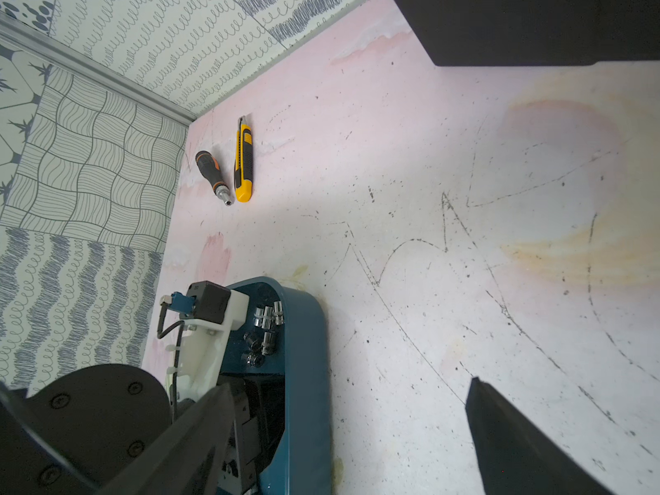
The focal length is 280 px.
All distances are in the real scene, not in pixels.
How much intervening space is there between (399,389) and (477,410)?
0.16 metres

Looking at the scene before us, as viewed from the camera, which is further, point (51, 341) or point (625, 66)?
point (51, 341)

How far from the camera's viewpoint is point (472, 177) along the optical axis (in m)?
0.23

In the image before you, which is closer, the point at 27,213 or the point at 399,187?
the point at 399,187

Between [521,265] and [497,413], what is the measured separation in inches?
5.97

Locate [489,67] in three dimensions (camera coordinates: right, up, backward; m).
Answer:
(0.141, 0.147, -0.232)

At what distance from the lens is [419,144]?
0.875 feet

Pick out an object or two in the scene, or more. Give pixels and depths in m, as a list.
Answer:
- box (305, 342): 0.263 m

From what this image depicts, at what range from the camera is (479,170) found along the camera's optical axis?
0.734 ft

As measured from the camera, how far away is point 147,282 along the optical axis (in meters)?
0.70

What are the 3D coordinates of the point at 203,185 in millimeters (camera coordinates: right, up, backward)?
(-265, 122, -601)

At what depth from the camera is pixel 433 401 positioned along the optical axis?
21.8 centimetres

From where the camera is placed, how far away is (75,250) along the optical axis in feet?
1.99

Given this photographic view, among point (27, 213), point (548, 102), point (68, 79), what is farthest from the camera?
point (68, 79)

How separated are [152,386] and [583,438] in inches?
9.84

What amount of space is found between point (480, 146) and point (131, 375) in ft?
0.93

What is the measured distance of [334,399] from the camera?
0.28 m

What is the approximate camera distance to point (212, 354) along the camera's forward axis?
24.1 centimetres
